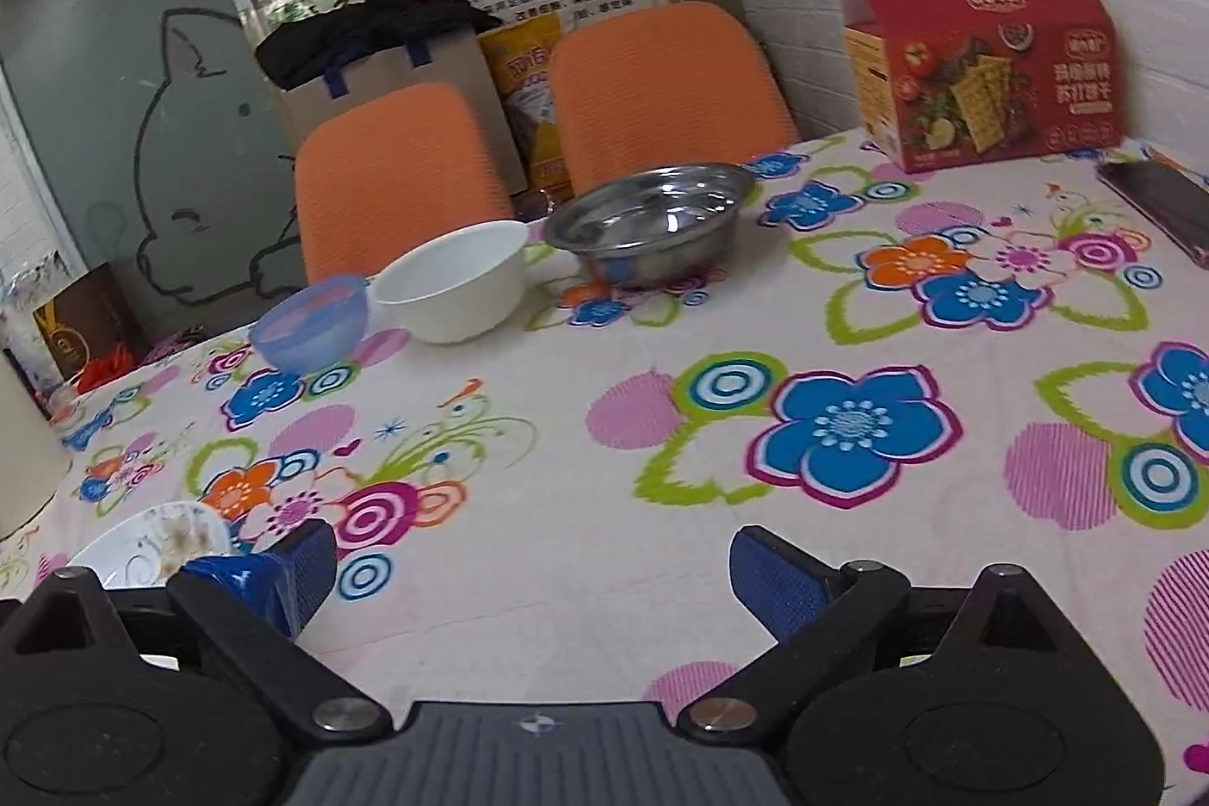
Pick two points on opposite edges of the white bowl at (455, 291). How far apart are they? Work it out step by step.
Physical size ≈ 8.9 cm
Edge pixels: (390, 315), (522, 259)
Size in pixels = √((522 - 390)² + (315 - 259)²) = 143 px
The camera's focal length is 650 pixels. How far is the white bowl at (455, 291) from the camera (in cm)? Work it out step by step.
Distance = focal length · physical size / size in pixels = 650 · 8.9 / 143 = 40.5 cm
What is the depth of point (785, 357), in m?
0.297
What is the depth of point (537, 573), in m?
0.235
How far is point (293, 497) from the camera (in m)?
0.332
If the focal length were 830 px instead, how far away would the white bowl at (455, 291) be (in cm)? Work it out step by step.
Distance = focal length · physical size / size in pixels = 830 · 8.9 / 143 = 51.7 cm
